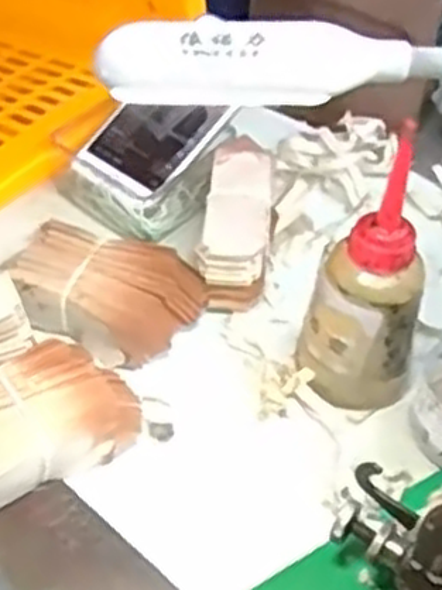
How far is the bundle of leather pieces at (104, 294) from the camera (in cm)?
57.7
